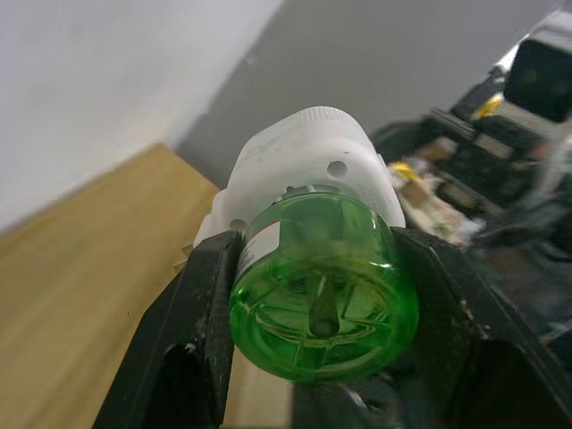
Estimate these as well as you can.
- Is it more than 900 millimetres from the camera to point column 149, row 253?
- no
- Camera-to-liquid bottle @ column 323, row 294 range? (in mm) Reply in plain English.
- It's about 77 millimetres away.
- Tell me the distance from the camera to point column 457, row 267. (in mm) Reply in plain English.
- About 71 millimetres.
- Next: depth of point column 478, row 183 minus depth of point column 303, row 273. (in mm) Reply in plain English.
- It's 127 millimetres deeper.
- What is the distance between the camera and point column 542, row 132? (in mm) Reply in plain English.
- 189 millimetres from the camera.
